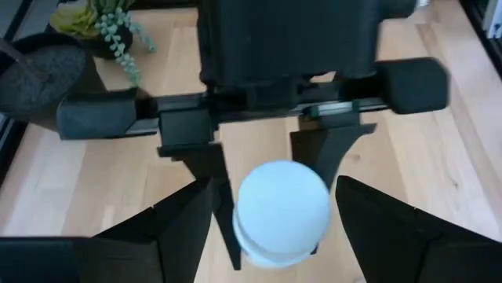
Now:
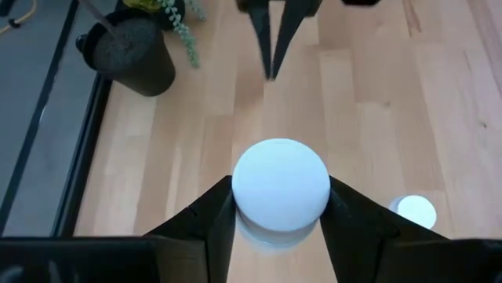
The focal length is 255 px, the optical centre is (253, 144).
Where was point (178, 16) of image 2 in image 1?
[121, 45]
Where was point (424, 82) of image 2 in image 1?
[393, 133]
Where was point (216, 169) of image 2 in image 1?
hidden
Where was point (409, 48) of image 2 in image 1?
hidden
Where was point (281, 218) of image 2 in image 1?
moved
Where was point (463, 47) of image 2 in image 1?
hidden
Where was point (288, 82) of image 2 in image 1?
[248, 127]
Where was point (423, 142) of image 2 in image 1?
hidden
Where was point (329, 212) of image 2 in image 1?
on the gripper
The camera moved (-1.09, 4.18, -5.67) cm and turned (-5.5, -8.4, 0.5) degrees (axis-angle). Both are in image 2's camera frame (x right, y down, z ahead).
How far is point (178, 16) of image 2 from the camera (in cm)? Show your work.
In image 1: (121, 45)
Lens distortion: small
With the camera's turn undone = (121, 45) rotated by (5.5, 8.4, -0.5) degrees = (160, 24)
Shift in x = 160 - 178 = -18 px
Pixels from centre = 160 - 253 = -93 px
Depth = (focal length × move right - pixels from centre × move ahead) / shift = (255 × (-1.09) - (-93) × (-5.67)) / (-18) = (-277.95 - 527.31) / (-18) = -805.26 / (-18) = 44.7 cm
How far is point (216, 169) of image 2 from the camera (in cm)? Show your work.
In image 1: hidden, so can't triangulate
Depth ≈ 37.2 cm
